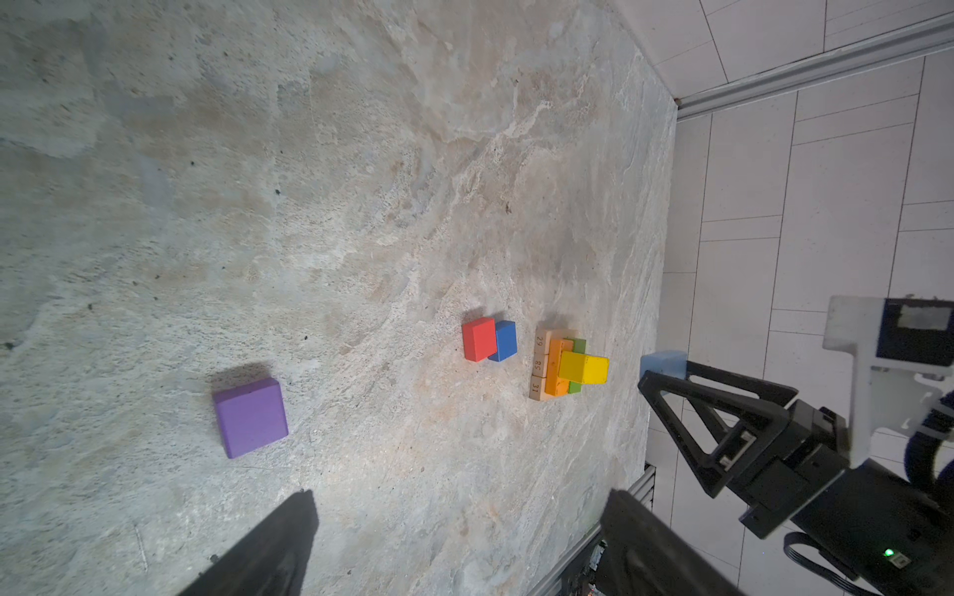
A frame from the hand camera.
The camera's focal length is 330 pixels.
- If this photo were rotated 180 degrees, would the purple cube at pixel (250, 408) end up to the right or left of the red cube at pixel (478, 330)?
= right
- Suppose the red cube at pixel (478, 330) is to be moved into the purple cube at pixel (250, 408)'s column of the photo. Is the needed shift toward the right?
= no
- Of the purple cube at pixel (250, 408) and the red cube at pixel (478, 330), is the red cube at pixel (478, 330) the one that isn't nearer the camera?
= yes
